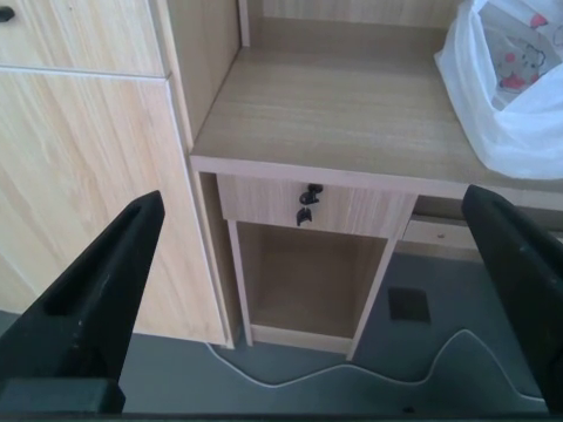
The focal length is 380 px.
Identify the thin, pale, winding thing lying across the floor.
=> a cable
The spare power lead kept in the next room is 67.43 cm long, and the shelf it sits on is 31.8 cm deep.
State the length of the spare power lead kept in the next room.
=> 67.43 cm
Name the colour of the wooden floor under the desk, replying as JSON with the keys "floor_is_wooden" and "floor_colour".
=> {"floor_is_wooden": false, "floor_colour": "dark grey"}
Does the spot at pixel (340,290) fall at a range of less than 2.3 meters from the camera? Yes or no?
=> Yes.
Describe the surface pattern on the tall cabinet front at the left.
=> pale wood grain
